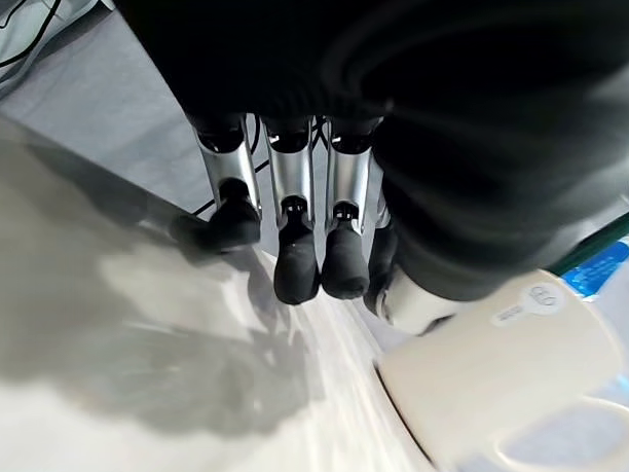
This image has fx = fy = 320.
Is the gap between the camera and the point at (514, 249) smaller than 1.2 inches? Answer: No
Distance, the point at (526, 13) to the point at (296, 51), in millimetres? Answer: 36
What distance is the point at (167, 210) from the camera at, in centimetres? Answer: 11.5
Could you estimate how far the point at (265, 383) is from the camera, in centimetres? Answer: 10.0
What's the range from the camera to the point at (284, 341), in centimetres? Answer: 13.2
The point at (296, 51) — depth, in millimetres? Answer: 61
